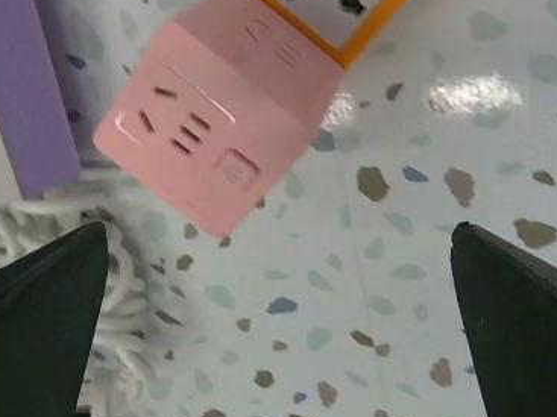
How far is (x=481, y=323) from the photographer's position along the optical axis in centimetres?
13.0

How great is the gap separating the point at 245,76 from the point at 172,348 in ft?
0.82

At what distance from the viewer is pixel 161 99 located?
189 millimetres

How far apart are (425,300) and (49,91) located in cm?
21.2

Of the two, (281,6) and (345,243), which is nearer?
(281,6)

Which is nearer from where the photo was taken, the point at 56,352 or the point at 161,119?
the point at 56,352

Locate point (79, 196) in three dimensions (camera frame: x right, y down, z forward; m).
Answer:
(-0.100, -0.006, 0.300)

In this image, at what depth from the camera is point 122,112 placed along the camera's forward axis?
197 millimetres

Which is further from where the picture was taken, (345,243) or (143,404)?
(143,404)

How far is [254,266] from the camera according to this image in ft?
1.09

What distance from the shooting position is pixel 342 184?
0.29 meters

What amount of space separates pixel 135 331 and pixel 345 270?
0.15 meters

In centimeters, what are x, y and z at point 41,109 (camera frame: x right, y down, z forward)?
(-11.0, -4.6, 27.4)

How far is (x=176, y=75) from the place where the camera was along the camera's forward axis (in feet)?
0.60

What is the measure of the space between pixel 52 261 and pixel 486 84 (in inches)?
7.66

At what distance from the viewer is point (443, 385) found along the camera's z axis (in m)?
0.34

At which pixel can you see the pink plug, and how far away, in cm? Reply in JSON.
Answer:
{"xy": [214, 120], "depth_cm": 18.8}

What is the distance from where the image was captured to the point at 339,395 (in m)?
0.36
